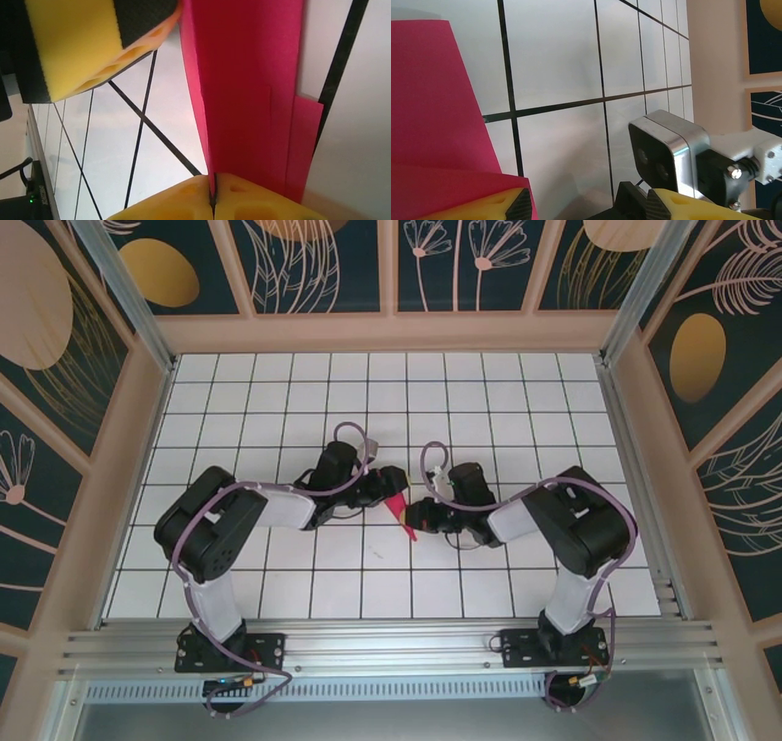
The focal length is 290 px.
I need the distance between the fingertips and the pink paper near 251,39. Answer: About 2.0 in
